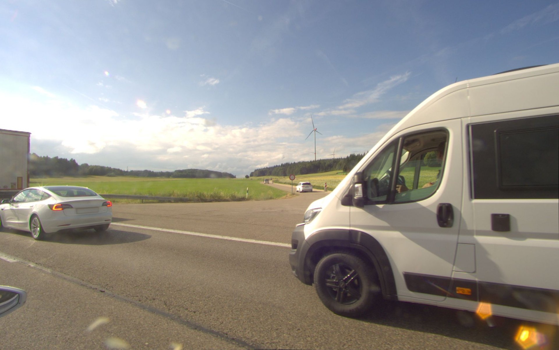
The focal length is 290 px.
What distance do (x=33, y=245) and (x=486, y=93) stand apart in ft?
30.7

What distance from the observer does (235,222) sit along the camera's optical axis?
36.0 ft

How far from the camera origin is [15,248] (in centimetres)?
671

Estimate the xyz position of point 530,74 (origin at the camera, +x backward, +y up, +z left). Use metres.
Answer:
(-2.45, 0.87, -2.16)

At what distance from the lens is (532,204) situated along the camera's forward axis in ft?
7.76

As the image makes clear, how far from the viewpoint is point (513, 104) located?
249 cm

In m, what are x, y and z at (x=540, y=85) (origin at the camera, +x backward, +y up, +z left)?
(-2.41, 0.76, -2.20)

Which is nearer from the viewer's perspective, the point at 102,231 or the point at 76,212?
the point at 76,212

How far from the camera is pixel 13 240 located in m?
7.61

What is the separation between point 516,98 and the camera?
2.50m

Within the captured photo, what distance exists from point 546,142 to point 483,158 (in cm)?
43

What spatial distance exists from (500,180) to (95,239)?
8858 mm

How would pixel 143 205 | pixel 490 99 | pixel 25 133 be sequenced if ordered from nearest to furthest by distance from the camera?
pixel 490 99
pixel 25 133
pixel 143 205

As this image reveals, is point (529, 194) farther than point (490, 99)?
No

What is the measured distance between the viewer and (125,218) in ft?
40.0

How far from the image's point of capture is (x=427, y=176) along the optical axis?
2.77m

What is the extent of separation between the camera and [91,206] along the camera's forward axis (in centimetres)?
829

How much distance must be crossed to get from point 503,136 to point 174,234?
8126 millimetres

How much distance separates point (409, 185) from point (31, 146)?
18.3 m

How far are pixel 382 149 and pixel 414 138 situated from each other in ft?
1.07

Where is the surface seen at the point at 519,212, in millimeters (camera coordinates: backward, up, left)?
(-2403, -256, -2017)

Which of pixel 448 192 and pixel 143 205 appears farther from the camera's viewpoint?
pixel 143 205

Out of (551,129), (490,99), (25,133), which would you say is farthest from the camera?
(25,133)
